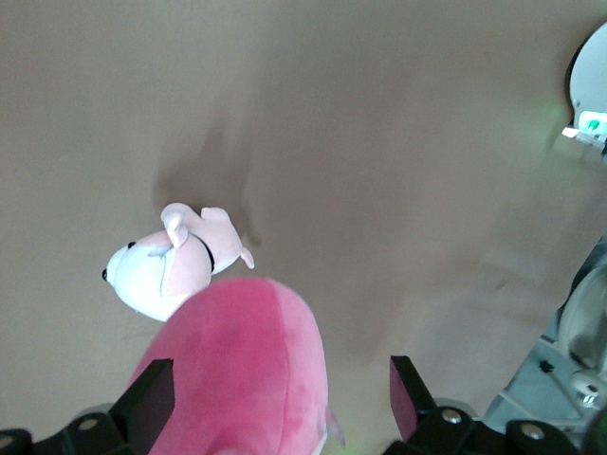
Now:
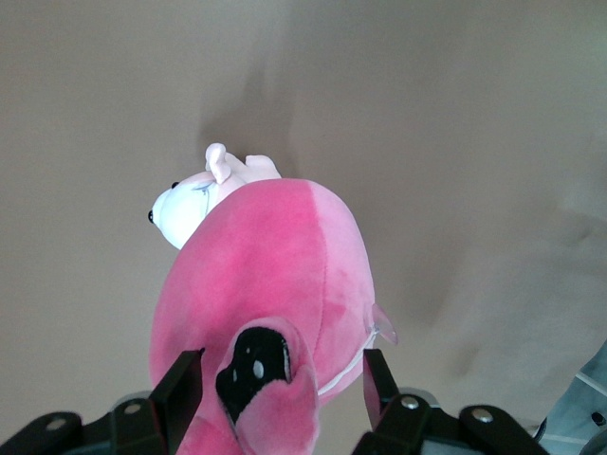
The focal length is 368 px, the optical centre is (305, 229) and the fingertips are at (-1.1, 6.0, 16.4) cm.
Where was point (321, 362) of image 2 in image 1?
out of view
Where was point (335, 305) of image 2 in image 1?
[293, 420]
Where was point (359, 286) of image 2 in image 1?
[315, 395]
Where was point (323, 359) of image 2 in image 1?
out of view
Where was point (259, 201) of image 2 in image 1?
[228, 311]
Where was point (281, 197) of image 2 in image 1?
[249, 308]
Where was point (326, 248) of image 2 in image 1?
[289, 366]
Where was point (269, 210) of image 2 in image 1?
[238, 325]
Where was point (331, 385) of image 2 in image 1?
out of view
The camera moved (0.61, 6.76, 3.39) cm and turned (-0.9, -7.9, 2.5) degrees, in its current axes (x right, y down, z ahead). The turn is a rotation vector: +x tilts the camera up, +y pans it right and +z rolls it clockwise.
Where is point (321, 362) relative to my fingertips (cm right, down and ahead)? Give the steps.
Match in image 1: out of view, so can't triangulate
Estimated depth ≈ 14.9 cm
Right of the camera = (x - centre x) * depth / focal length = (321 - 305) * 14.9 / 368 = 0.6 cm
Down from the camera = (y - centre y) * depth / focal length = (362 - 229) * 14.9 / 368 = 5.4 cm
From the fingertips = (right, down, depth) - fingertips = (0.6, 5.4, 14.9) - (-1.1, 6.0, 16.4) = (1.7, -0.6, -1.5) cm
Between the fingers? yes
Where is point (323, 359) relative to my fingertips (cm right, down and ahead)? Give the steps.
Match in image 1: out of view, so can't triangulate
Estimated depth ≈ 15.0 cm
Right of the camera = (x - centre x) * depth / focal length = (323 - 305) * 15.0 / 368 = 0.7 cm
Down from the camera = (y - centre y) * depth / focal length = (359 - 229) * 15.0 / 368 = 5.3 cm
From the fingertips = (right, down, depth) - fingertips = (0.7, 5.3, 15.0) - (-1.1, 6.0, 16.4) = (1.8, -0.7, -1.4) cm
Between the fingers? yes
